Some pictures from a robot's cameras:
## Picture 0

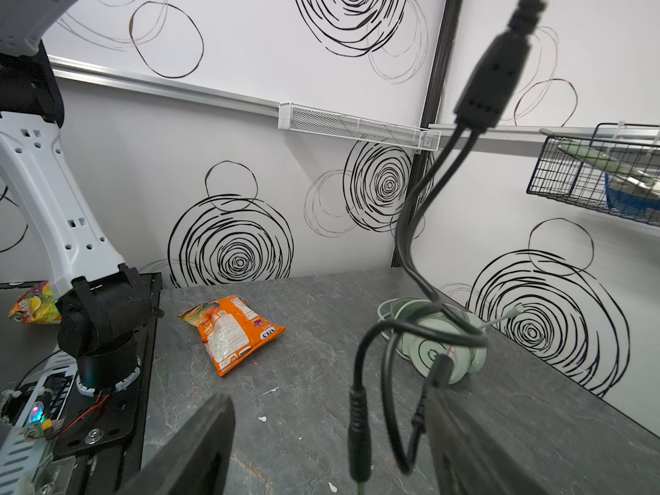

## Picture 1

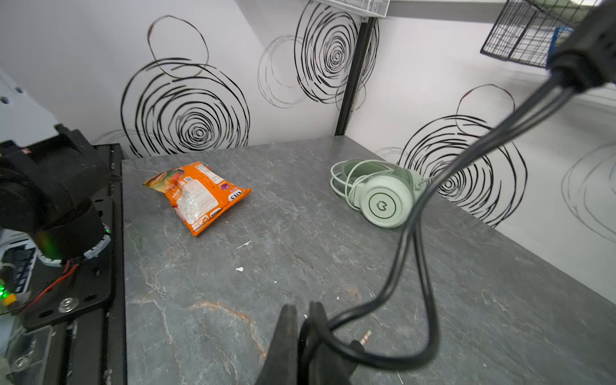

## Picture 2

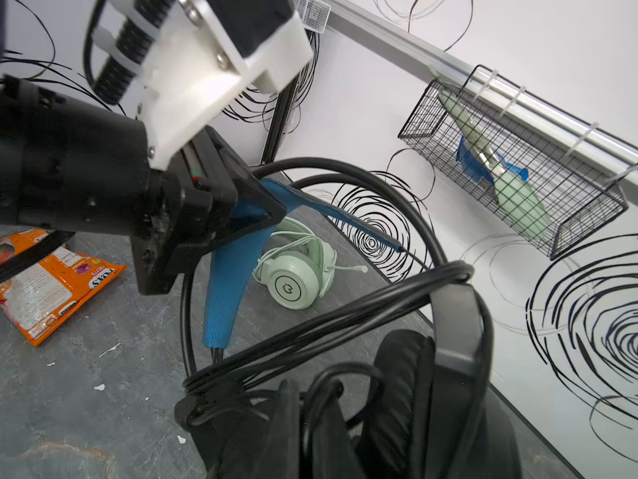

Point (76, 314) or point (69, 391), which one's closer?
Point (69, 391)
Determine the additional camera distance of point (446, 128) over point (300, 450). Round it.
46 centimeters
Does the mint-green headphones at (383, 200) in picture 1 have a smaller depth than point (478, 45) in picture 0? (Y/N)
Y
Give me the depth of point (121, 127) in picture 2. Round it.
12 centimeters
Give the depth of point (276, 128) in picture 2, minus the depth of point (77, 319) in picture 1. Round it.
59 centimeters
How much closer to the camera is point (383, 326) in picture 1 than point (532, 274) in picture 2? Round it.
25 centimeters
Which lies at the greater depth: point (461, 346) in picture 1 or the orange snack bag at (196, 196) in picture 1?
The orange snack bag at (196, 196) in picture 1
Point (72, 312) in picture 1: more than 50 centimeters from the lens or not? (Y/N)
N
